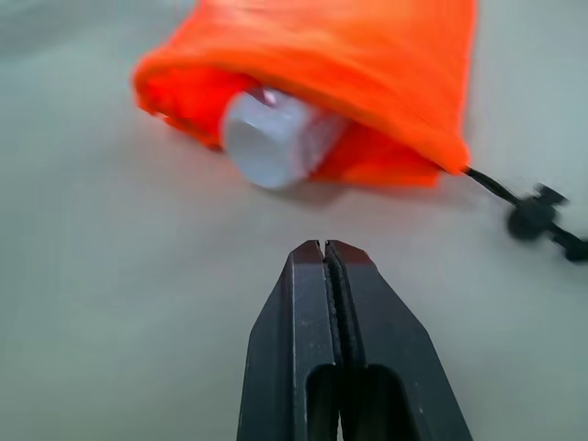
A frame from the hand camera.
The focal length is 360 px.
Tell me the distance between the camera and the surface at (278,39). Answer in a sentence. From the look of it, the surface at (278,39) is 13.3 cm from the camera.
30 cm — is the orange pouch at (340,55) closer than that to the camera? Yes
